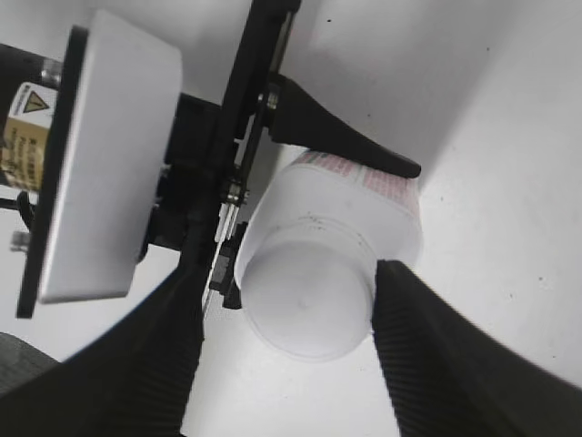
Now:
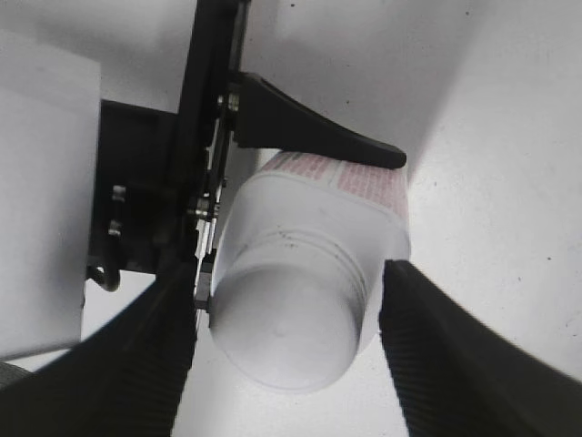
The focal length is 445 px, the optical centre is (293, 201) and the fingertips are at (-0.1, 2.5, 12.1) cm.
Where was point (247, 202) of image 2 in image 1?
[281, 189]
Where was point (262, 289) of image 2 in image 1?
[291, 263]
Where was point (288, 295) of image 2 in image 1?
[314, 271]
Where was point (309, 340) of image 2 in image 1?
[329, 314]
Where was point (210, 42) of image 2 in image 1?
[258, 43]
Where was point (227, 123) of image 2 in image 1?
[265, 118]
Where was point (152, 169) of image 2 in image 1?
[194, 152]
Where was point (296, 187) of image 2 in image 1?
[326, 180]
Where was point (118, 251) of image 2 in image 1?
[153, 224]
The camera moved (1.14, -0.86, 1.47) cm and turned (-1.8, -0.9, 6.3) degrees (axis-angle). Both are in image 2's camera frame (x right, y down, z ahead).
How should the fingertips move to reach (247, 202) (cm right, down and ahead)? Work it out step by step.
Same point in image 1: (281, 189)
Lens distortion: small
Corrected for the turn = (281, 189) rotated by (1.8, 0.9, -6.3) degrees = (286, 176)
Parallax in x = 286 − 247 = 39 px
Pixels from centre = 286 − 293 = -7 px
Depth = (focal length × move right − pixels from centre × move ahead) ÷ parallax = (445 × 1.14 − (-7) × 1.47) ÷ 39 = (507.3 − (-10.29)) ÷ 39 = 517.59 ÷ 39 = 13.3 cm
Right of the camera = (x − centre x) × depth ÷ focal length = (247 − 293) × 13.3 ÷ 445 = -1.4 cm
Down from the camera = (y − centre y) × depth ÷ focal length = (202 − 201) × 13.3 ÷ 445 = 0.0 cm
From the fingertips = (right, down, depth) − fingertips = (-1.4, 0.0, 13.3) − (-0.1, 2.5, 12.1) = (-1.3, -2.5, 1.2) cm
Is that point where the fingertips would close? no
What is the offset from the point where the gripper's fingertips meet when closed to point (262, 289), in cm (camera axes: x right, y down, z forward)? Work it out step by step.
Same point in image 1: (291, 263)
Lens distortion: small
Corrected for the turn = (291, 263) rotated by (1.8, 0.9, -6.3) degrees = (304, 248)
Parallax in x = 304 − 262 = 42 px
Pixels from centre = 304 − 293 = 11 px
Depth = (focal length × move right − pixels from centre × move ahead) ÷ parallax = (445 × 1.14 − 11 × 1.47) ÷ 42 = (507.3 − 16.17) ÷ 42 = 491.13 ÷ 42 = 11.7 cm
Right of the camera = (x − centre x) × depth ÷ focal length = (262 − 293) × 11.7 ÷ 445 = -0.8 cm
Down from the camera = (y − centre y) × depth ÷ focal length = (289 − 201) × 11.7 ÷ 445 = 2.3 cm
From the fingertips = (right, down, depth) − fingertips = (-0.8, 2.3, 11.7) − (-0.1, 2.5, 12.1) = (-0.7, -0.2, -0.4) cm
Is that point where the fingertips would close? yes
